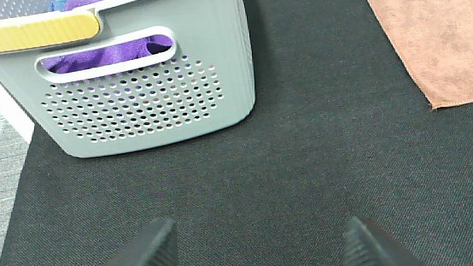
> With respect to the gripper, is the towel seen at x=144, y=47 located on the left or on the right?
Left.
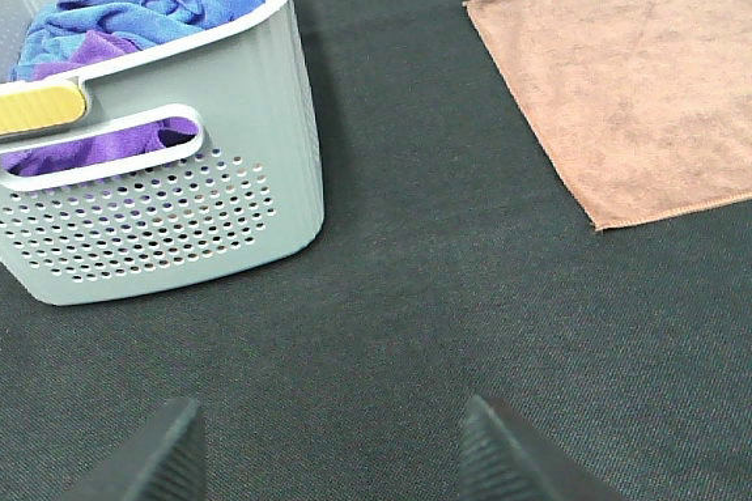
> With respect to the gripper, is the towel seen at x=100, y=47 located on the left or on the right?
Left.
